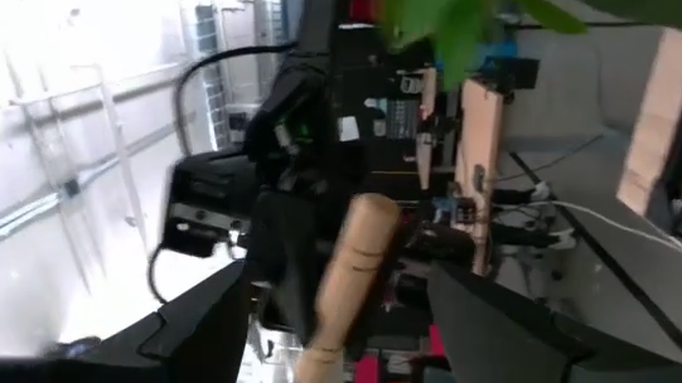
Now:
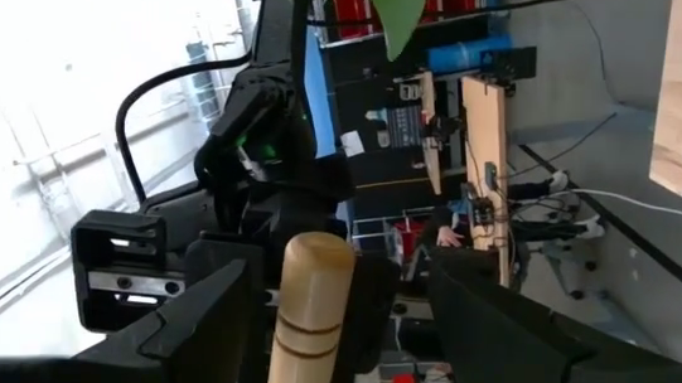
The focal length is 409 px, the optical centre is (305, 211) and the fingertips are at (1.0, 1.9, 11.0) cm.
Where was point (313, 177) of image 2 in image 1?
[337, 157]
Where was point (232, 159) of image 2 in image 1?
[274, 133]
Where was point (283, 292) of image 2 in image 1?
[347, 228]
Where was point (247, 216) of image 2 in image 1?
[298, 179]
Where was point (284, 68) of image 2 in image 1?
[323, 61]
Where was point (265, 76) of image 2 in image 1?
[307, 65]
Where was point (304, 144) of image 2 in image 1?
[332, 128]
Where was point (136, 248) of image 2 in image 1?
[209, 191]
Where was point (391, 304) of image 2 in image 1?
[397, 261]
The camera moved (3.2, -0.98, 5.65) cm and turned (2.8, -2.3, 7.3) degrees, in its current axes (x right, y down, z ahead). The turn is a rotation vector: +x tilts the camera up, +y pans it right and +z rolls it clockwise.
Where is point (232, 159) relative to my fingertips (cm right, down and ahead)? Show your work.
In image 1: (274, 133)
Lens distortion: small
Corrected for the turn = (274, 133) rotated by (-2.8, 2.3, -7.3) degrees = (282, 157)
Parallax in x = 282 − 232 = 50 px
Pixels from centre = 282 − 305 = -23 px
Depth = (focal length × move right − pixels from centre × move ahead) / parallax = (409 × 3.2 − (-23) × 5.65) / 50 = (1308.8 − (-129.95)) / 50 = 1438.75 / 50 = 28.8 cm
Right of the camera = (x − centre x) × depth / focal length = (232 − 305) × 28.8 / 409 = -5.1 cm
Down from the camera = (y − centre y) × depth / focal length = (159 − 211) × 28.8 / 409 = -3.7 cm
Offset = (right, down, depth) − fingertips = (-5.1, -3.7, 28.8) − (1.0, 1.9, 11.0) = (-6.1, -5.6, 17.8) cm
Between the fingers? no
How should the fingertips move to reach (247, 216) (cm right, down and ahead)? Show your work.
In image 1: (298, 179)
Lens distortion: small
Corrected for the turn = (298, 179) rotated by (-2.8, 2.3, -7.3) degrees = (312, 199)
Parallax in x = 312 − 247 = 65 px
Pixels from centre = 312 − 305 = 7 px
Depth = (focal length × move right − pixels from centre × move ahead) / parallax = (409 × 3.2 − 7 × 5.65) / 65 = (1308.8 − 39.55) / 65 = 1269.25 / 65 = 19.5 cm
Right of the camera = (x − centre x) × depth / focal length = (247 − 305) × 19.5 / 409 = -2.8 cm
Down from the camera = (y − centre y) × depth / focal length = (216 − 211) × 19.5 / 409 = 0.2 cm
Offset = (right, down, depth) − fingertips = (-2.8, 0.2, 19.5) − (1.0, 1.9, 11.0) = (-3.8, -1.7, 8.5) cm
Between the fingers? no
